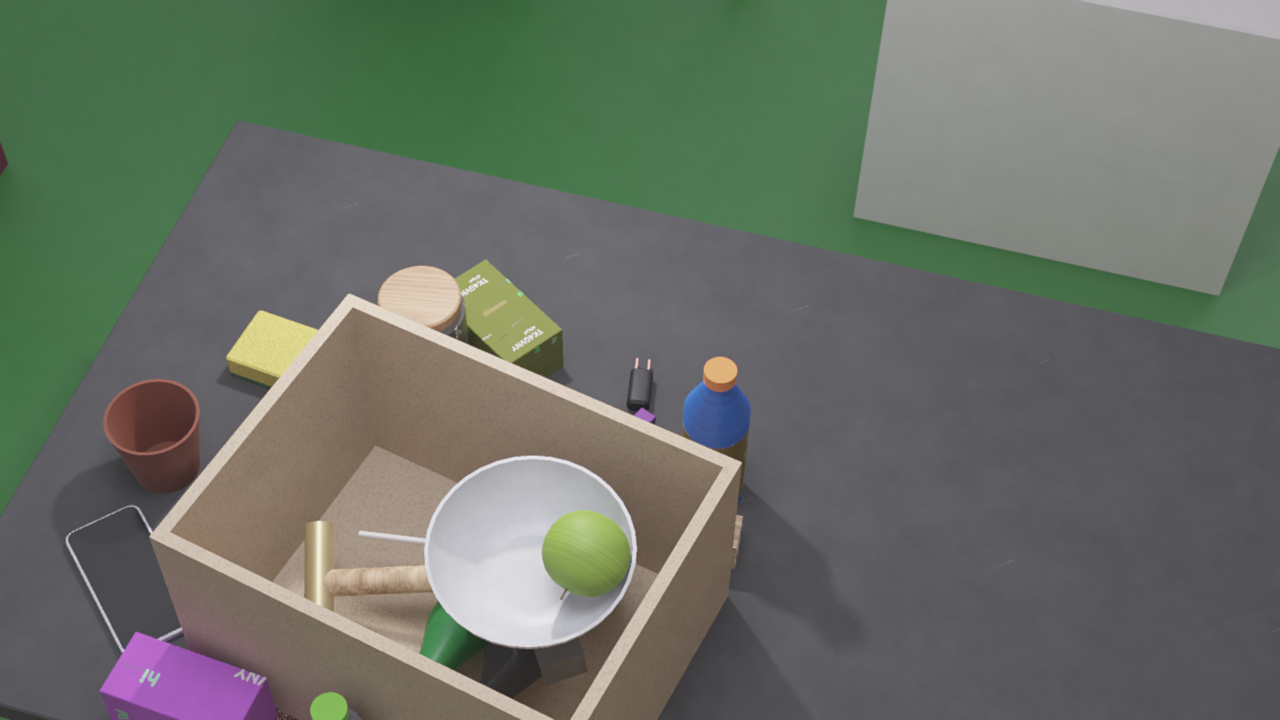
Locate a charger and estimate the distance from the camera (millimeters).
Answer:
[640,388], 1886 millimeters

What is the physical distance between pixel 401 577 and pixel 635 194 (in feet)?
5.185

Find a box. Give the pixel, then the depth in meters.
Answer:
(509, 322), 1.881 meters

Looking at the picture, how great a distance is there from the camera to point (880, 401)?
190.4 centimetres

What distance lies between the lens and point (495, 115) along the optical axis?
327.7 cm

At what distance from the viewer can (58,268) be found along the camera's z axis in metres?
3.039

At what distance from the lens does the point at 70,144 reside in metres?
3.215

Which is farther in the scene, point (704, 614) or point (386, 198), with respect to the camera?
point (386, 198)

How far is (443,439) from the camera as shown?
177.9 centimetres

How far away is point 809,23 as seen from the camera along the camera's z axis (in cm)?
344.1

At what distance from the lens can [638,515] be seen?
5.597 ft

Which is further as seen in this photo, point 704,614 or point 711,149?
point 711,149

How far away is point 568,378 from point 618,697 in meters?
0.493

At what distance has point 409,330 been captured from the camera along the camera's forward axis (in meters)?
1.668

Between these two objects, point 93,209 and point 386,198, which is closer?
point 386,198

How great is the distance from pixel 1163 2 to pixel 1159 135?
0.235 m

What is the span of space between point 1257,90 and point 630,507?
4.757 ft

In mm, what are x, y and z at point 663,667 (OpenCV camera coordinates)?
(21, 269, 1613)

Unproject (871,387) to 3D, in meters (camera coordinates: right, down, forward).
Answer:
(0.240, 0.029, 1.915)
